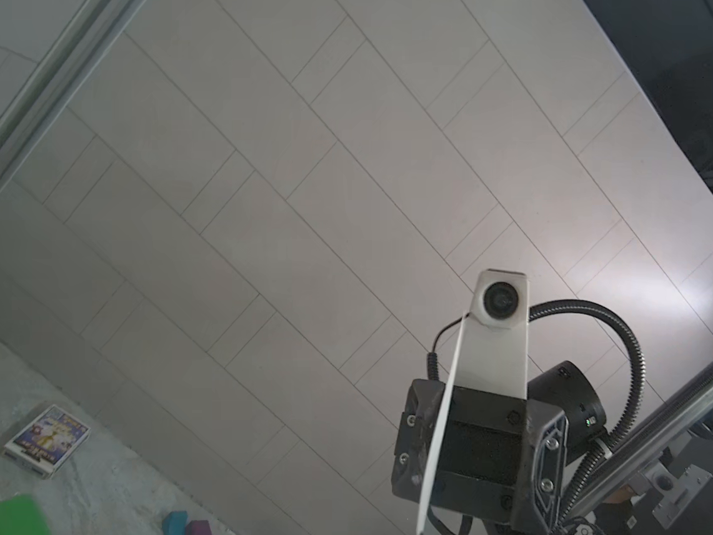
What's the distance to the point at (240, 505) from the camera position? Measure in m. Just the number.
0.731
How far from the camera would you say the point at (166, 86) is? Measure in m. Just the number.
0.650
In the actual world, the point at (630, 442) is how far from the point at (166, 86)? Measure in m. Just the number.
0.892
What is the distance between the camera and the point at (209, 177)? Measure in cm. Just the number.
66.3
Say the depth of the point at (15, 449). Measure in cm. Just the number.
55.7
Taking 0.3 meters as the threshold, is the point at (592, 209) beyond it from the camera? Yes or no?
yes
